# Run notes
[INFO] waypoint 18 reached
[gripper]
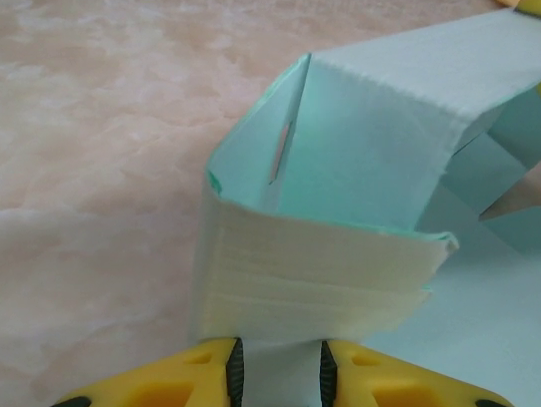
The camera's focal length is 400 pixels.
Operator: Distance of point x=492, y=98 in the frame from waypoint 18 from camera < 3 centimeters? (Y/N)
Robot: N
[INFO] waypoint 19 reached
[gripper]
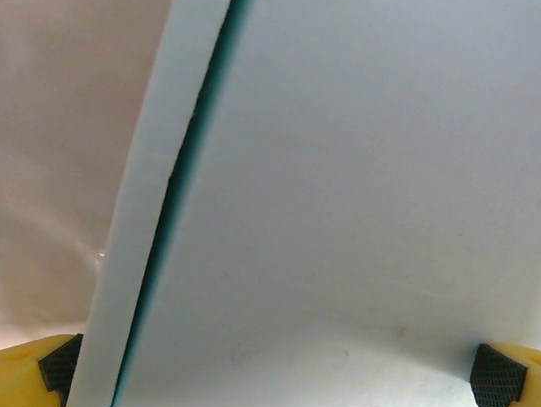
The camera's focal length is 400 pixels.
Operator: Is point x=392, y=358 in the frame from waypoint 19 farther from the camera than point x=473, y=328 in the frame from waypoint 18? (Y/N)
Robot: N
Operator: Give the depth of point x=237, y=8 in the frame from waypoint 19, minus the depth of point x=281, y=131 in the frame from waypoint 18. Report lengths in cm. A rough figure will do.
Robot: -3
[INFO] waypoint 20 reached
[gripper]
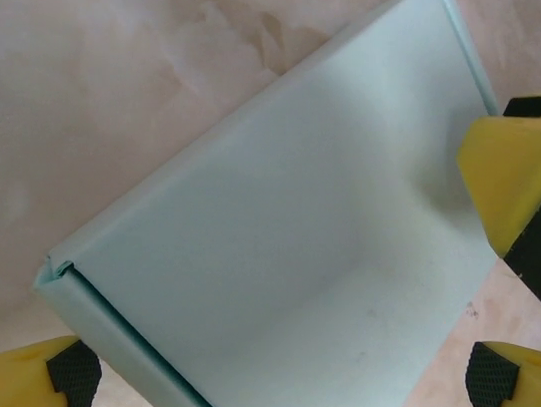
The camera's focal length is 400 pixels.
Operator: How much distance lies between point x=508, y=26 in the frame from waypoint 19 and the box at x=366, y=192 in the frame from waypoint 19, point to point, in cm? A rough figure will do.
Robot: 4
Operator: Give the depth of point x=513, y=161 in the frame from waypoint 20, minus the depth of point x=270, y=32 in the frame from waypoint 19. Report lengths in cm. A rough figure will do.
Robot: 3
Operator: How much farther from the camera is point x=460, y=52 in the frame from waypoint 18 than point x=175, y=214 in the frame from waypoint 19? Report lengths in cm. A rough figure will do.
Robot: 2
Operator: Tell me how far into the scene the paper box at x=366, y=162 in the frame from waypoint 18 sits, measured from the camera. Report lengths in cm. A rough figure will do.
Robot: 8
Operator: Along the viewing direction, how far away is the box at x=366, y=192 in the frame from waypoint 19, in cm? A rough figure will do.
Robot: 8
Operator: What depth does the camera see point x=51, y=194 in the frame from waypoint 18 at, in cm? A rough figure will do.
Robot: 18
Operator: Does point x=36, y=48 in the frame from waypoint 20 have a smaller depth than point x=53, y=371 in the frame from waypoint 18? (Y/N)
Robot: Y
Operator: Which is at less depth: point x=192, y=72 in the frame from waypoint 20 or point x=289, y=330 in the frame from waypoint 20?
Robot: point x=289, y=330 in the frame from waypoint 20
